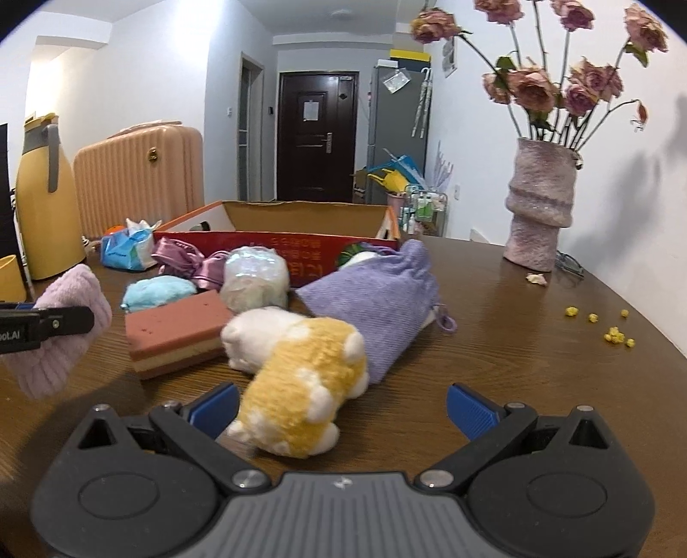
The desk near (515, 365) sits 271 mm from the camera.
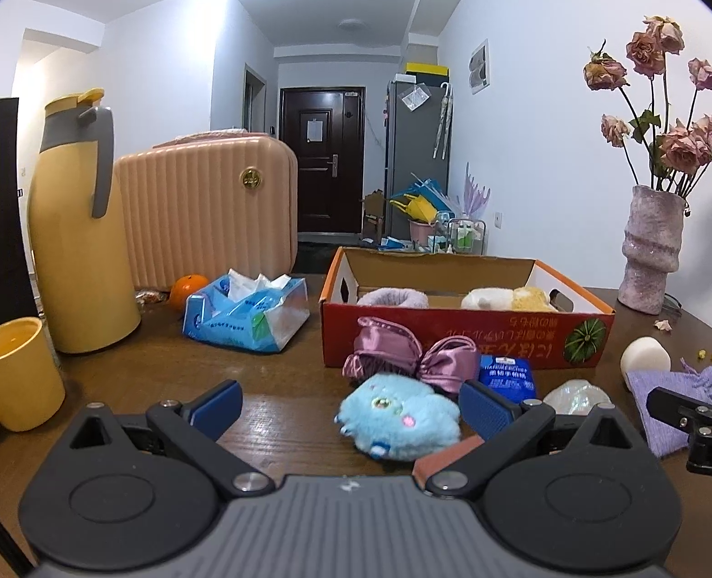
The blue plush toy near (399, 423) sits 205 mm from the camera.
